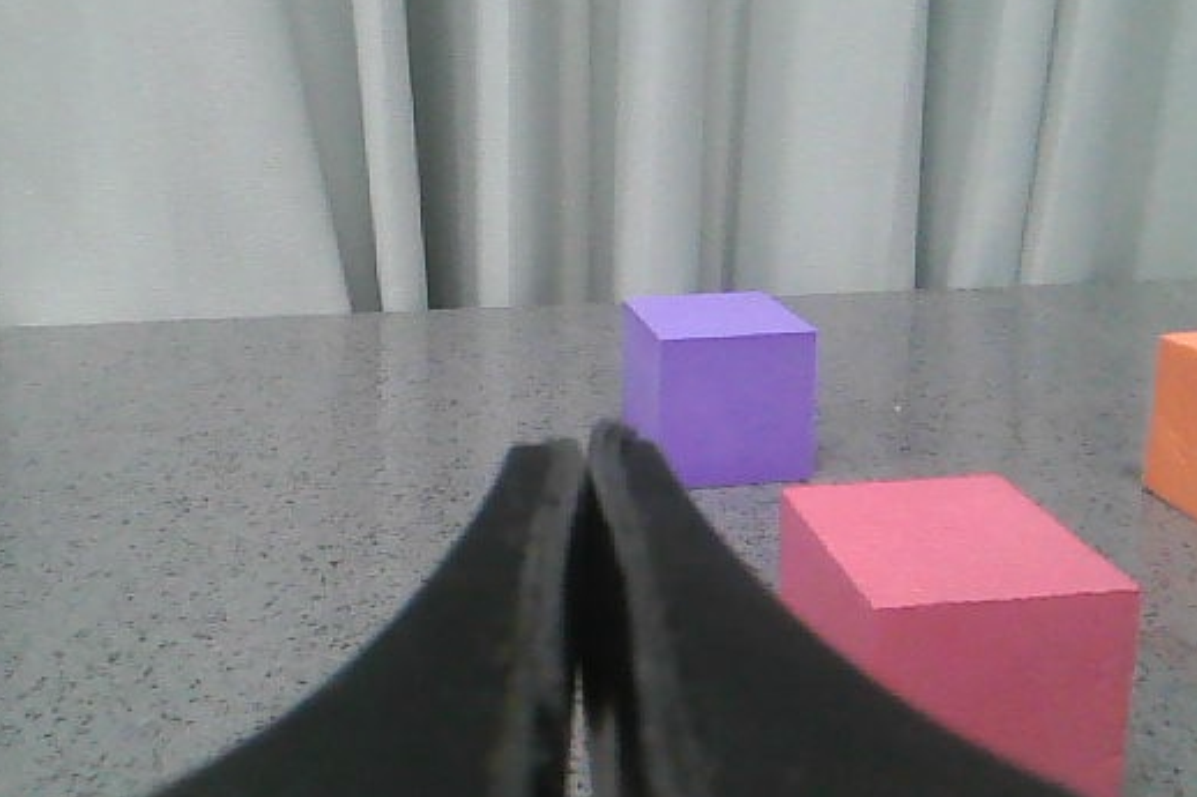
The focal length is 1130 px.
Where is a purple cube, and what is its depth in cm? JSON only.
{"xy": [719, 363], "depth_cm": 41.6}
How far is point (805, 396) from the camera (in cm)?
42.6
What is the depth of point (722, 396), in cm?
41.9
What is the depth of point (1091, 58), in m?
0.70
